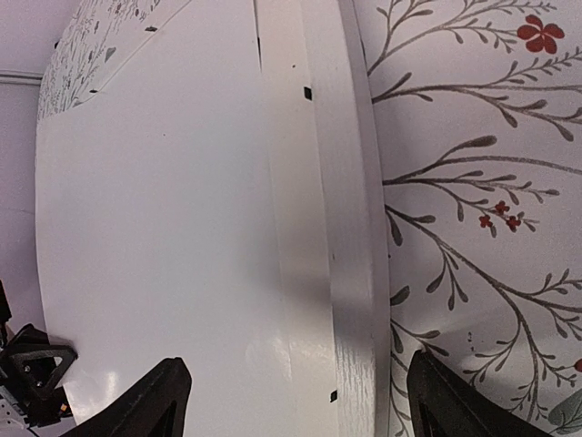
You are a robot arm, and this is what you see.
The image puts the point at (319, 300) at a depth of 110 mm.
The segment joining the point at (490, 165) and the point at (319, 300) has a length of 74 mm.
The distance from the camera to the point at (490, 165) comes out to 78 mm.
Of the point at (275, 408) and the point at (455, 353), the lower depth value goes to the point at (455, 353).
